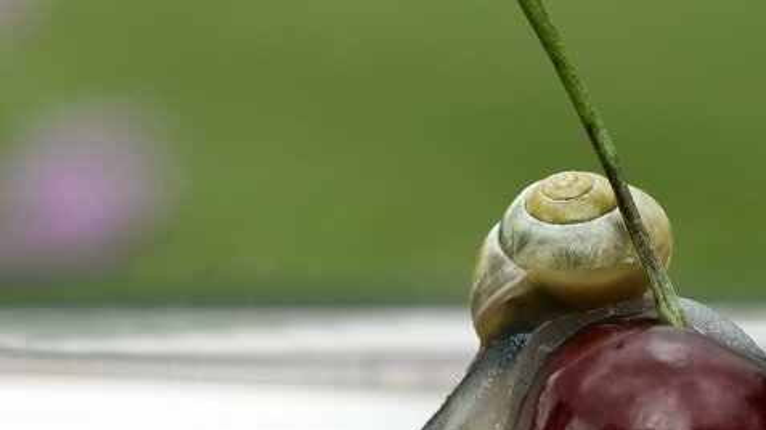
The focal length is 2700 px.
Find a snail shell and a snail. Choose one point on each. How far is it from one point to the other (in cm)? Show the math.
Snail shell: pixel (561, 254), depth ≈ 21.9 cm
Snail: pixel (519, 336), depth ≈ 22.7 cm
Difference across the image ≈ 0.7 cm
Depth difference = 22.7 - 21.9 = 0.8 cm
Total distance = sqrt(difference across the image^2 + depth difference^2) = sqrt(0.7^2 + 0.8^2) = 1.1 cm
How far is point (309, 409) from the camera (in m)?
0.289
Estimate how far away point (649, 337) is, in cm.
20.8
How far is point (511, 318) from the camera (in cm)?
22.7
